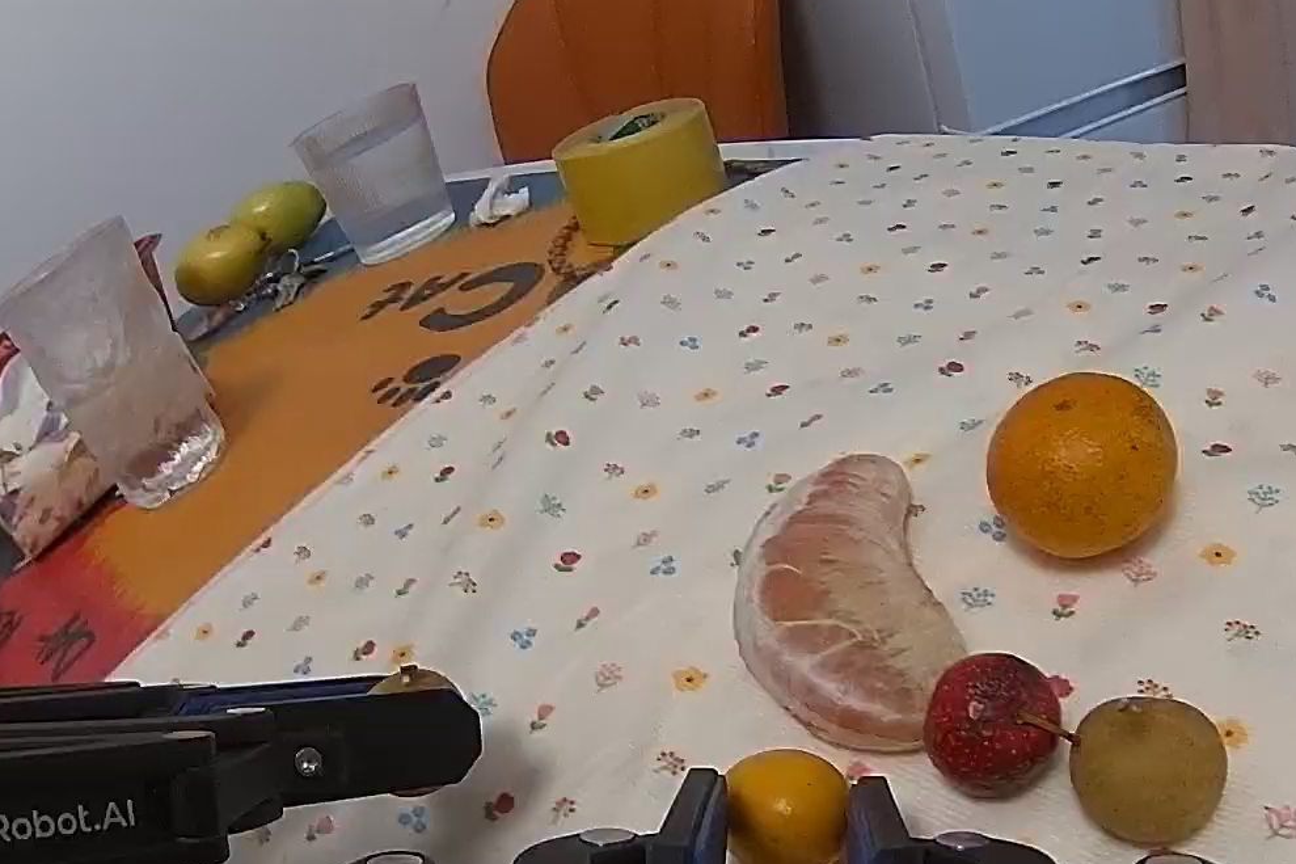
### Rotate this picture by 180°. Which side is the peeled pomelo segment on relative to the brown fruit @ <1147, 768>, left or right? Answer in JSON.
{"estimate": "right"}

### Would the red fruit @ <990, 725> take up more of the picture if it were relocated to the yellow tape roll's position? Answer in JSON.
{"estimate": "no"}

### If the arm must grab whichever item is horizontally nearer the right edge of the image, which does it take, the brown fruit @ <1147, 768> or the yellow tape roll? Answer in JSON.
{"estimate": "the brown fruit"}

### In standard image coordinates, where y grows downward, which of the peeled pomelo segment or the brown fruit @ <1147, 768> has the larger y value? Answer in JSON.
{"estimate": "the brown fruit"}

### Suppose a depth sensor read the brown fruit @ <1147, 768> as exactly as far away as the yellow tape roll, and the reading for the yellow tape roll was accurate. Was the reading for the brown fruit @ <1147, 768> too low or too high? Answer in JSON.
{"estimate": "too high"}

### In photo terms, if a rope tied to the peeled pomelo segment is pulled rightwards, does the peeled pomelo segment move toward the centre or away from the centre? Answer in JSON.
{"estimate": "away from the centre"}

